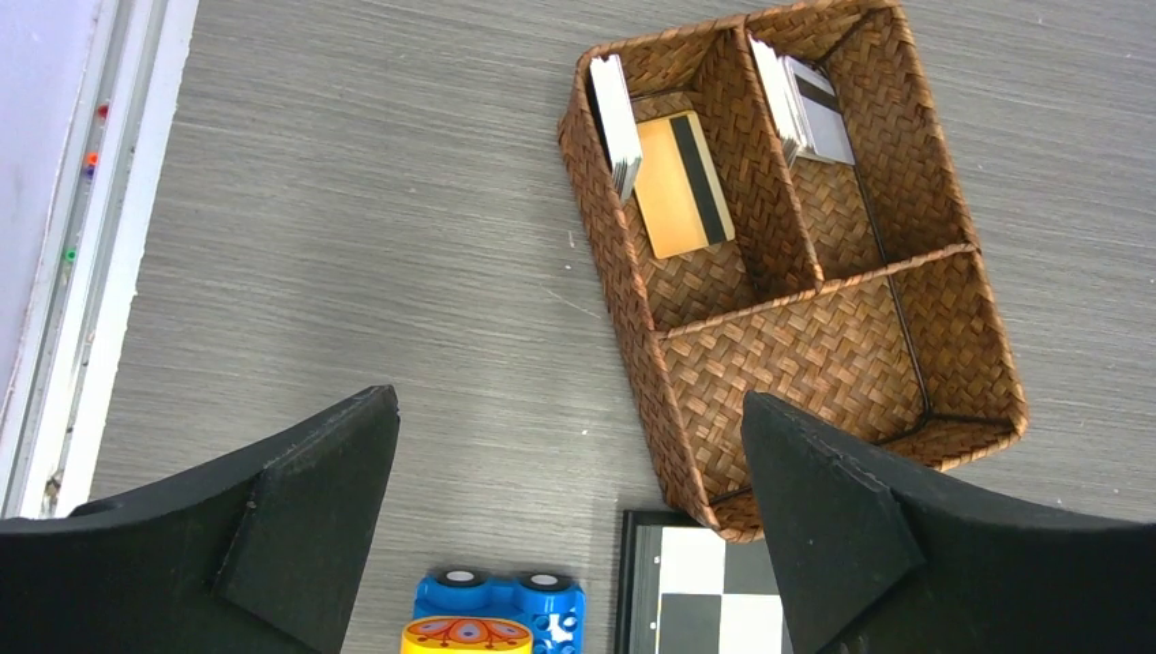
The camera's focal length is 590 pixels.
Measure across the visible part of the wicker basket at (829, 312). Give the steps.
Real size ≈ 20.2 cm
Edge pixels: (611, 311), (964, 205)
Size in the image = sqrt((964 - 611)^2 + (311 - 205)^2) = 369 px
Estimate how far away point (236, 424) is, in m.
0.335
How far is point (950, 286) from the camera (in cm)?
34.3
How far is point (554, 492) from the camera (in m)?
0.356
